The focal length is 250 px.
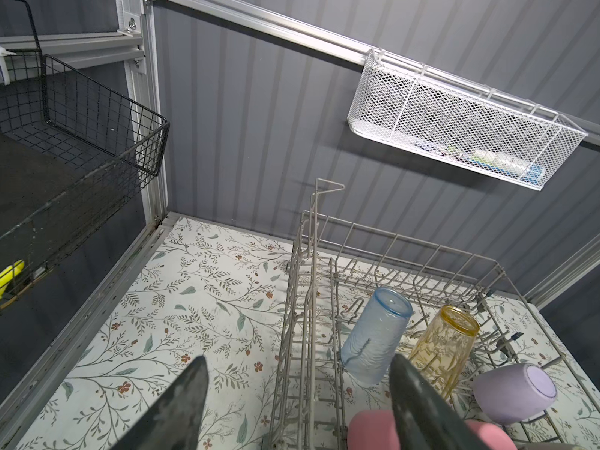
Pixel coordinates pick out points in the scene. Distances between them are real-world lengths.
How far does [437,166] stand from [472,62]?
7.98 inches

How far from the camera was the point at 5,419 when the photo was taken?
34.9 cm

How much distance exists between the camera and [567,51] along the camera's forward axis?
1.521ft

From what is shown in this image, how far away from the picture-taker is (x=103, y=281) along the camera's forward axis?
0.550 metres

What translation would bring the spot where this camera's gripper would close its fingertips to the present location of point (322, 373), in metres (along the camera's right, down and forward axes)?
(0.043, 0.212, 0.381)

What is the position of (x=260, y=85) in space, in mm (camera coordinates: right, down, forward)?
(-82, -274, 527)

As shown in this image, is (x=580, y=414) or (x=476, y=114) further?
(x=580, y=414)

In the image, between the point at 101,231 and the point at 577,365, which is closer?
the point at 101,231

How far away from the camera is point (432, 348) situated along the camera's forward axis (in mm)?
436

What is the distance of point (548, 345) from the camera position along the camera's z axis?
0.686 m

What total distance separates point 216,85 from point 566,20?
649 millimetres

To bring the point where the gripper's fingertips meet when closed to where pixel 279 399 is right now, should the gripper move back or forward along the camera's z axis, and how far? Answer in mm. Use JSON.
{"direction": "forward", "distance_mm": 323}

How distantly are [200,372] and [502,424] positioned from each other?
2.010 ft

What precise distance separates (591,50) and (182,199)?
922mm

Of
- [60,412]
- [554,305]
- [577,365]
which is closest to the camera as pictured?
[60,412]

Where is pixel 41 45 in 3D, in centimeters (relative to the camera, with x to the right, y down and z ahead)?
(-31.3, -20.4, 30.2)

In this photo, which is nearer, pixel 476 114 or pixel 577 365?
pixel 476 114

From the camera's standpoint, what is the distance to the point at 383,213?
2.275ft

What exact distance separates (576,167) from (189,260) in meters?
0.926

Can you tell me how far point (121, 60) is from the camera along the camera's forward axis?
0.431 m

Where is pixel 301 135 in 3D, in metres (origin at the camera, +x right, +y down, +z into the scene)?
(0.004, -0.193, 0.583)

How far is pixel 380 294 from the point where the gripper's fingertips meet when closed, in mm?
360

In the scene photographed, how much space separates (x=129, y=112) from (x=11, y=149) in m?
0.285

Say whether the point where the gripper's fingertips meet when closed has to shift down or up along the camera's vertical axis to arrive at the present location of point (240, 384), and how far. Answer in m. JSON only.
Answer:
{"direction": "down", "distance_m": 0.205}

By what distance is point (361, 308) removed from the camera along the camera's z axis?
61.4 centimetres

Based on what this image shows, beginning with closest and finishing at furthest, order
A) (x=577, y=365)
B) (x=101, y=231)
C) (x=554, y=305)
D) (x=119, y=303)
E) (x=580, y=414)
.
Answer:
(x=119, y=303), (x=101, y=231), (x=580, y=414), (x=577, y=365), (x=554, y=305)

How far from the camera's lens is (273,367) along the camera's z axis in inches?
18.32
